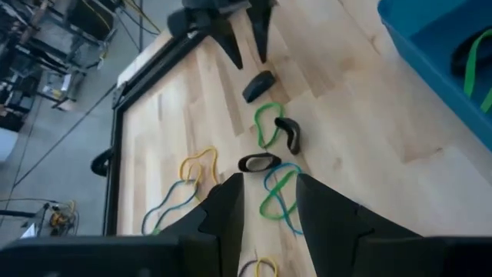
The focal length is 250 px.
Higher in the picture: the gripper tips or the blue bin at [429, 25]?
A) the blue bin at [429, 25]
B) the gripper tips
A

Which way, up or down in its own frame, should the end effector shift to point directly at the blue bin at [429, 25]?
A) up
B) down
A

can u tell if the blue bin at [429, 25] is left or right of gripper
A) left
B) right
B

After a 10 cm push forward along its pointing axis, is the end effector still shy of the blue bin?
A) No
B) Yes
B

